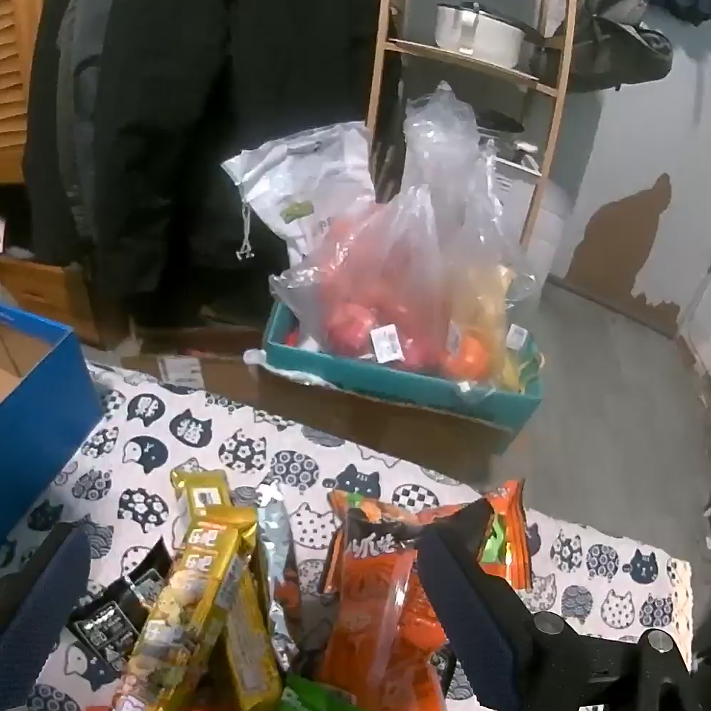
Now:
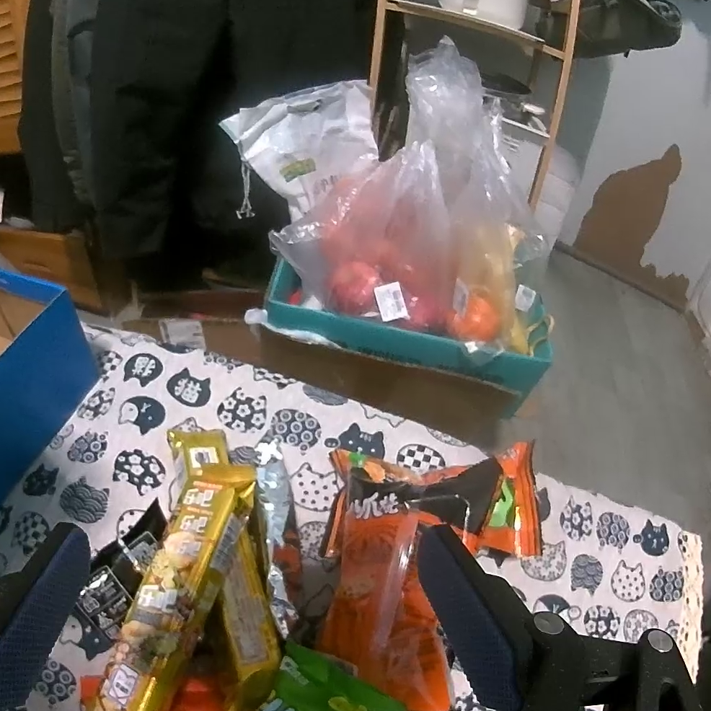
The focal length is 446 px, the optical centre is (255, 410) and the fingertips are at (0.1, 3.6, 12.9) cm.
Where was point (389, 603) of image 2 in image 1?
[386, 637]
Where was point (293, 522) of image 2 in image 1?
[292, 560]
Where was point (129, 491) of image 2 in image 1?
[133, 528]
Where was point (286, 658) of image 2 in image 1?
[287, 689]
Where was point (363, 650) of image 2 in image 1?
[361, 680]
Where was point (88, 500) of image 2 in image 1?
[93, 536]
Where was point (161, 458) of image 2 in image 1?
[164, 497]
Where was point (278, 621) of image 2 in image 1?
[279, 655]
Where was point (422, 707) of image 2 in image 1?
out of view
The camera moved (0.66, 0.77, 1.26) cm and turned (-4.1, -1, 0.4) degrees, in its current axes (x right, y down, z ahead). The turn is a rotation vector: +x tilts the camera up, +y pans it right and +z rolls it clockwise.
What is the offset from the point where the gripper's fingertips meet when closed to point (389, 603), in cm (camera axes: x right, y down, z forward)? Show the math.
Same point in image 1: (386, 637)
Lens distortion: too large to triangulate
Estimated depth ≈ 20.4 cm
Right of the camera ≈ 6.8 cm
Down from the camera ≈ 9.8 cm
From the fingertips = (right, down, depth) - fingertips = (6.8, 9.8, 20.4) - (0.1, 3.6, 12.9) = (6.7, 6.2, 7.5) cm
If I closed now, would that point be between the fingertips? no
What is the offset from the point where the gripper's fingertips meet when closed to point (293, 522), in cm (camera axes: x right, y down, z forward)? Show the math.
Same point in image 1: (292, 560)
Lens distortion: small
Without the rotation = (292, 560) rotated by (4.1, 1, -0.4) degrees = (300, 525)
Shift in x = 300 - 293 = 7 px, too small to triangulate
Estimated depth ≈ 29.6 cm
Right of the camera ≈ 2.5 cm
Down from the camera ≈ 7.6 cm
From the fingertips = (right, down, depth) - fingertips = (2.5, 7.6, 29.6) - (0.1, 3.6, 12.9) = (2.4, 4.0, 16.7) cm
If I closed now, would that point be between the fingertips? no
